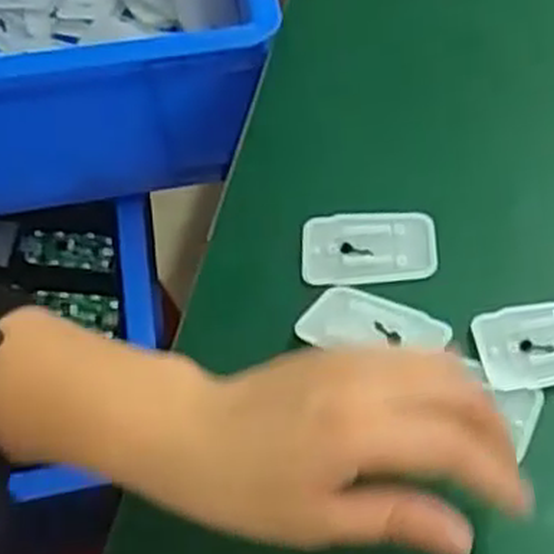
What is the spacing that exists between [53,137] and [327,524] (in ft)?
1.223

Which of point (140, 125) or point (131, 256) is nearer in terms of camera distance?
point (140, 125)

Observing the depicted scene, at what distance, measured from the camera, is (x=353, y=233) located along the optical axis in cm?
44.8

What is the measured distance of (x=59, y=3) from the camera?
2.425ft

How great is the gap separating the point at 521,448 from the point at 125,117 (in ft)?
1.128

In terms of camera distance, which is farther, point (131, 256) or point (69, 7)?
point (69, 7)

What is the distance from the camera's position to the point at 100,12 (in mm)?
733

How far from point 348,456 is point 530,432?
118 mm

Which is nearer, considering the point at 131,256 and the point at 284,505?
the point at 284,505

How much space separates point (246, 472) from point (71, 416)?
70mm

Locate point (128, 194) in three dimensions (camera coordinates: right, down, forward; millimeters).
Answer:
(-107, -61, 635)

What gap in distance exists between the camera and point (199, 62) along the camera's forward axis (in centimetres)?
53.8

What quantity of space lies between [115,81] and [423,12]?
20.0cm

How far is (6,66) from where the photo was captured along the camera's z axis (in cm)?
52.7

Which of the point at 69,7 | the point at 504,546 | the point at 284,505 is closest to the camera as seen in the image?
the point at 284,505

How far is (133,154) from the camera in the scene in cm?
60.4

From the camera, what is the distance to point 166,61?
0.535 metres

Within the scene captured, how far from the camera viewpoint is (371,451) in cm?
29.6

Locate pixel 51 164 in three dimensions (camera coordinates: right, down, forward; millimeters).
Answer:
(-155, -78, 607)

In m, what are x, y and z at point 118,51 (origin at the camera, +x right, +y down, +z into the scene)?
(-0.095, -0.138, 0.527)

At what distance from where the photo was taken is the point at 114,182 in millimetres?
621

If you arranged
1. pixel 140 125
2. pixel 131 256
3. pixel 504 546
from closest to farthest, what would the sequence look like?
pixel 504 546 → pixel 140 125 → pixel 131 256

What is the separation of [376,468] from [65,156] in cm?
38.0
